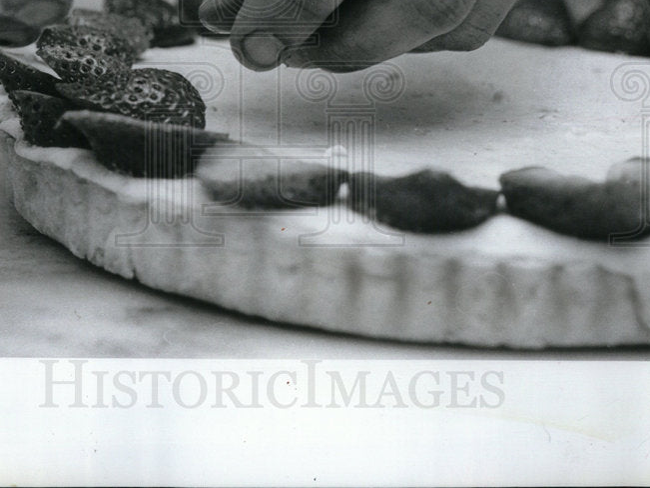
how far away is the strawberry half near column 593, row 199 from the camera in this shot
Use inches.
approximately 13.2 inches
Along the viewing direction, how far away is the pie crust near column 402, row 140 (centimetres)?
approximately 34.5 centimetres
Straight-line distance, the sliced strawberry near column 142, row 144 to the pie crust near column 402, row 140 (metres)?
approximately 0.064 metres
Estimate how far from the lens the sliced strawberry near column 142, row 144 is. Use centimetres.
approximately 33.5 centimetres
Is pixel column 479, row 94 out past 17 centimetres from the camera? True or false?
true
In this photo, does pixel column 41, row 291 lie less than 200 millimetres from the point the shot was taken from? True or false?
false
